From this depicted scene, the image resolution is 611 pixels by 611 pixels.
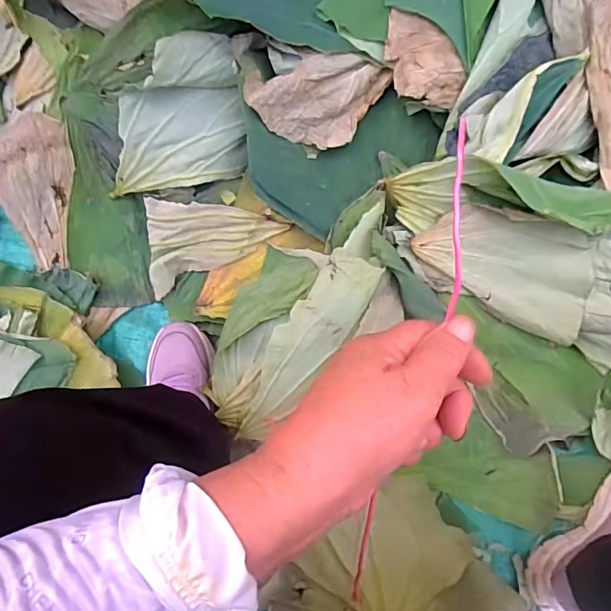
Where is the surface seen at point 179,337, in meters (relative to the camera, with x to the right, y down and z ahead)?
(-0.168, 0.042, 0.644)

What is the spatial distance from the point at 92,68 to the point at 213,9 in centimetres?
17.3

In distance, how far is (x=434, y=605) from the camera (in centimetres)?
33.6

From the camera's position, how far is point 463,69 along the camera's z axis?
0.566m

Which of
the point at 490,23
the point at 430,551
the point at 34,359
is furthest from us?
the point at 34,359

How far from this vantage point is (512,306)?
610mm

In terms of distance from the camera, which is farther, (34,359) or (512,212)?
(34,359)

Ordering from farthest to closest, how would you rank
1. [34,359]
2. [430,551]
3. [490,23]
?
[34,359], [490,23], [430,551]

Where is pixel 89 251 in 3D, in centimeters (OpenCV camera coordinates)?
(-30.8, -7.8, 68.9)

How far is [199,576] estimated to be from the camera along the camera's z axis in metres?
0.180

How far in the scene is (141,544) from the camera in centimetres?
18.3

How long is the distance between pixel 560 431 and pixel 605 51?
447 mm

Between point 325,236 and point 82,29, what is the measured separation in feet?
1.273

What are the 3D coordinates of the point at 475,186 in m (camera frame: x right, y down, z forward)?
(0.198, -0.139, 0.562)

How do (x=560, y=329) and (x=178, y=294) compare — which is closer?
(x=560, y=329)

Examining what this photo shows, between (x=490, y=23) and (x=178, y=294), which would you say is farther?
(x=178, y=294)

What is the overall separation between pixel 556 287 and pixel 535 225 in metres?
0.085

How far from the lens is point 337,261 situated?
57.1 cm

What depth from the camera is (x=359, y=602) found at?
12.01 inches

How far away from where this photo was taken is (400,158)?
0.623 m

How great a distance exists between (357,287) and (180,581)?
16.37 inches

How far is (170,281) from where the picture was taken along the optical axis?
661 mm

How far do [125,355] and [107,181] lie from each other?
246 mm
